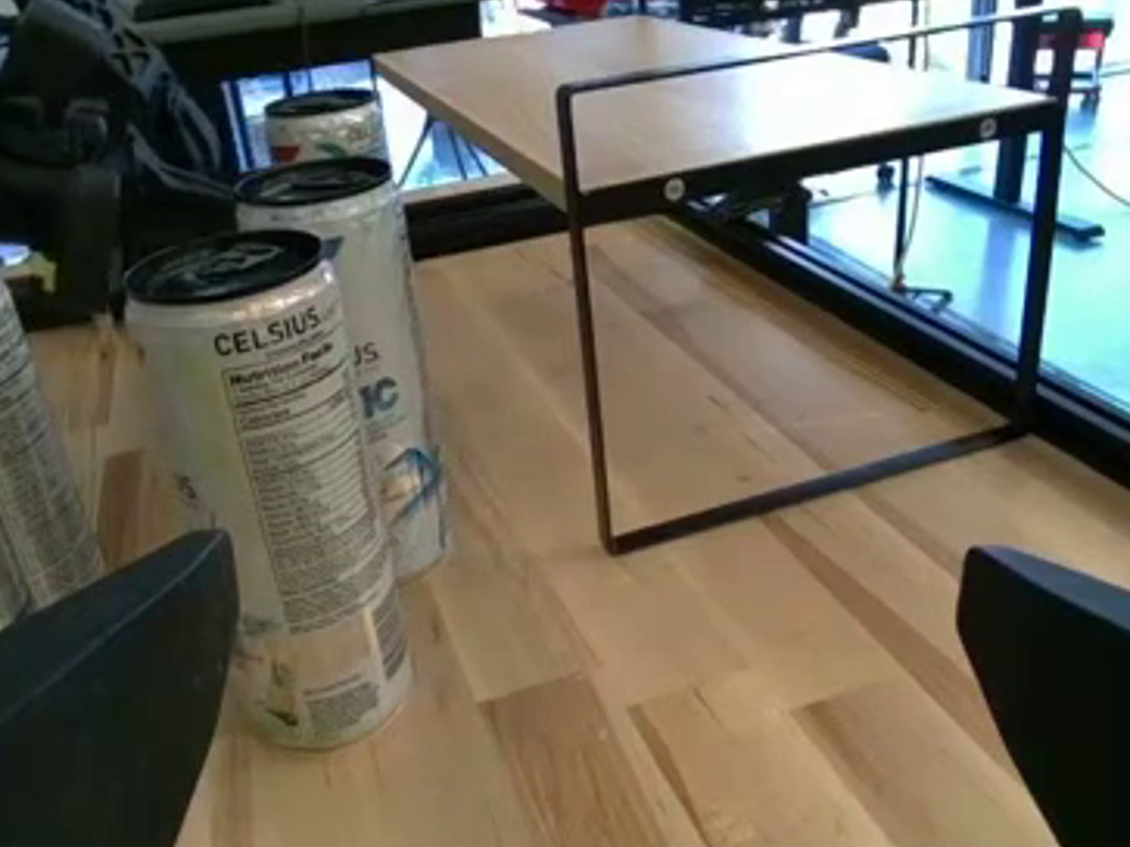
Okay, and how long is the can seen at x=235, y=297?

approximately 160 millimetres

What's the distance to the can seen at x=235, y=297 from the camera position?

approximately 253 millimetres

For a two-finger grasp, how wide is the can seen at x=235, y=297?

approximately 54 millimetres

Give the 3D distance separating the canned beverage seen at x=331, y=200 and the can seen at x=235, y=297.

approximately 84 millimetres

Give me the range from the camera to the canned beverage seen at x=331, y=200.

approximately 327 millimetres

